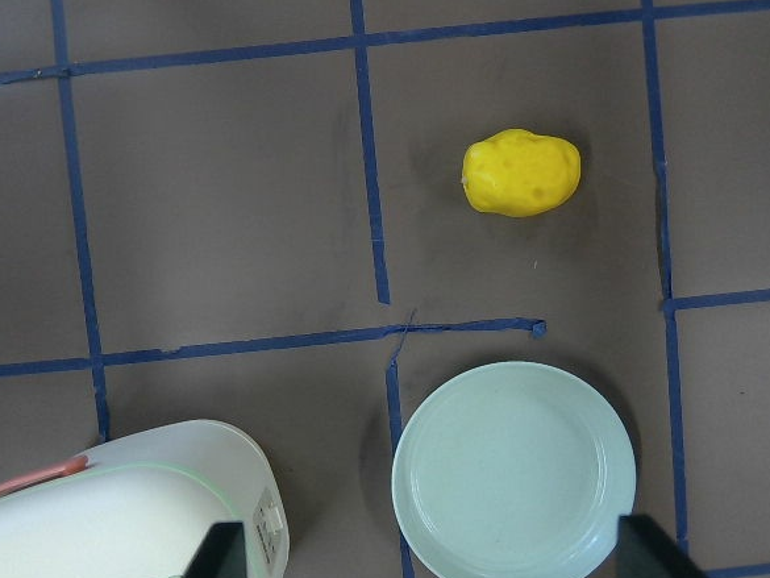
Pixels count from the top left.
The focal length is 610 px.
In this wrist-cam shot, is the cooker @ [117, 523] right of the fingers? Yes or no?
No.
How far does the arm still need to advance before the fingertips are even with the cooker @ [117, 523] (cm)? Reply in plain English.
Along where the gripper points, the separation between its tips and the cooker @ [117, 523] is 17.1 cm.
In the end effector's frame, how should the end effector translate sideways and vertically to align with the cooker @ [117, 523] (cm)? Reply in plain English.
Aligning the claw with the cooker @ [117, 523] in gripper coordinates takes 15.9 cm left and 7.5 cm down.
